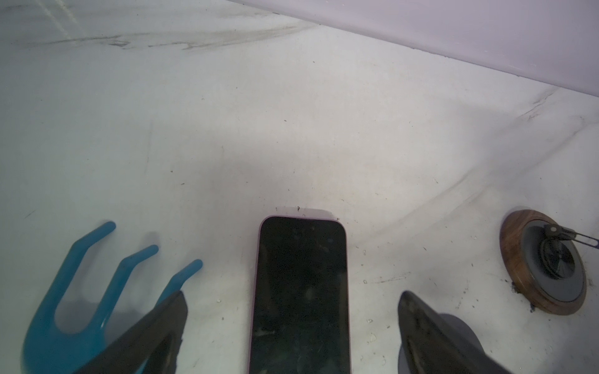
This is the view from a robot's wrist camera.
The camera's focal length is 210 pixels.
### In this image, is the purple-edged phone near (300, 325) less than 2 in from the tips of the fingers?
nope

